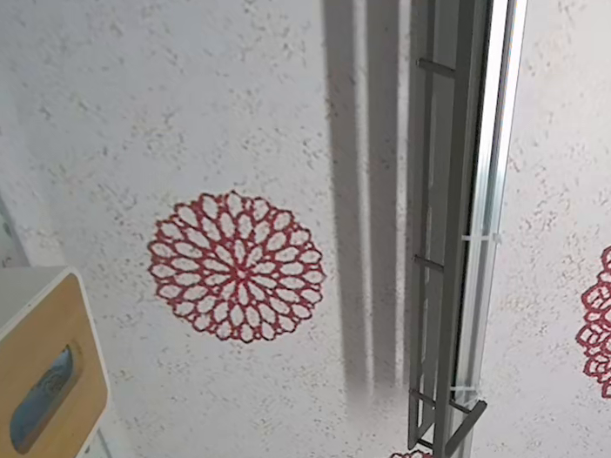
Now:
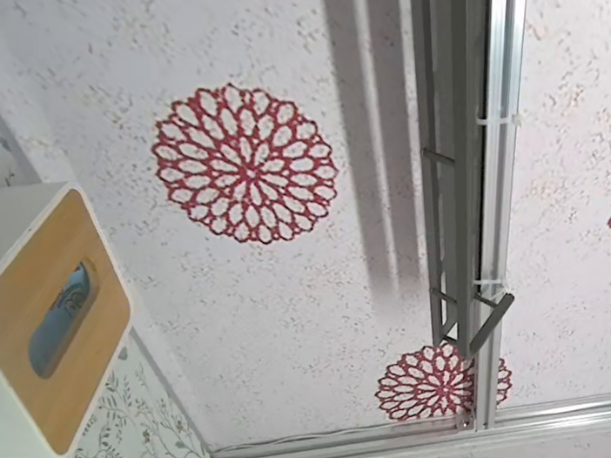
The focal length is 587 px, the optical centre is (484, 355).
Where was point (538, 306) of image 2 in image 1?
[508, 415]
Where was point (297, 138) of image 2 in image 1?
[290, 244]
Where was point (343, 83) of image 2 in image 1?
[339, 197]
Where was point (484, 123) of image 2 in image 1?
[467, 239]
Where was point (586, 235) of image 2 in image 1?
[555, 348]
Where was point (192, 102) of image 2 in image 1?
[195, 205]
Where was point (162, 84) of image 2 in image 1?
[168, 187]
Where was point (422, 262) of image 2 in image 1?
[399, 367]
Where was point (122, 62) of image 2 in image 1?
[133, 165]
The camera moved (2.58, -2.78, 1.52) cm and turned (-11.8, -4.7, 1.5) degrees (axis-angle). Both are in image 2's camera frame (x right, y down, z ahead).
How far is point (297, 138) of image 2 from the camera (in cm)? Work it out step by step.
Match in image 1: (290, 244)
Lens distortion: small, but non-square pixels can throw off triangulation
Depth by eye ≈ 56.6 cm
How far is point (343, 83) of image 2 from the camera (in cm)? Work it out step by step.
Match in image 1: (339, 197)
Lens distortion: small, but non-square pixels can throw off triangulation
Depth by eye ≈ 53.4 cm
